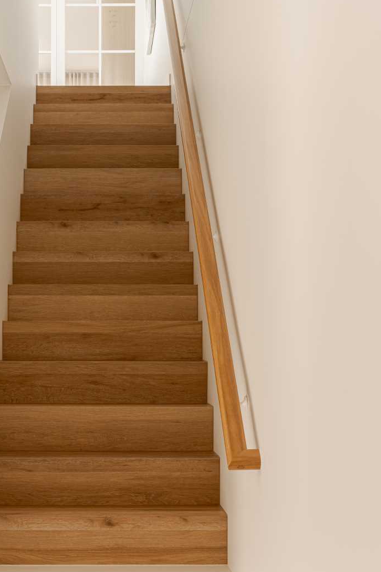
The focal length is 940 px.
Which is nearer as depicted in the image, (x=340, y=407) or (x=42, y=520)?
(x=340, y=407)

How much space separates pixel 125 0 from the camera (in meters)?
8.18

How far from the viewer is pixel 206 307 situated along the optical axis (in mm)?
3095

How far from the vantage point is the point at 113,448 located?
12.7 feet

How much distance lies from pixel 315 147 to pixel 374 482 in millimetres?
714

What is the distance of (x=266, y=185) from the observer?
2491mm

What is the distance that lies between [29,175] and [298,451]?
11.6 ft

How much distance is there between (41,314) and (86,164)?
1340mm

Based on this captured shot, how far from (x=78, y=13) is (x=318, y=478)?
6.82 meters

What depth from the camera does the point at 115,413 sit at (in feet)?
12.7

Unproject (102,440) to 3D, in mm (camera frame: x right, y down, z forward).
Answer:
(-364, 639, 3874)

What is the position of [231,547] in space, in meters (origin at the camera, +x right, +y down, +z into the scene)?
(0.14, 0.91, 3.28)

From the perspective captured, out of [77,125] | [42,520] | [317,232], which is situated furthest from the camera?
[77,125]

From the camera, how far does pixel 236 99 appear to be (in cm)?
309

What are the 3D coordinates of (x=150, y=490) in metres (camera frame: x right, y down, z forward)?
(-0.15, 0.79, 3.63)

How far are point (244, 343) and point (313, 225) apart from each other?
101 centimetres

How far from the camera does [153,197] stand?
5158 millimetres

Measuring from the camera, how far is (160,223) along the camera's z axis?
5.03 m

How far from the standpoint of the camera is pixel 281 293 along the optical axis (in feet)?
7.48

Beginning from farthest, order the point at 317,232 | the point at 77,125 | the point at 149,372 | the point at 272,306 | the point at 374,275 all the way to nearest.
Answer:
1. the point at 77,125
2. the point at 149,372
3. the point at 272,306
4. the point at 317,232
5. the point at 374,275

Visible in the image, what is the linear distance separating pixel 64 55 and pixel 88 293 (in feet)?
12.9

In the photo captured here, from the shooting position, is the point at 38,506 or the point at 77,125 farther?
the point at 77,125

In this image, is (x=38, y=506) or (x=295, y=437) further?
(x=38, y=506)
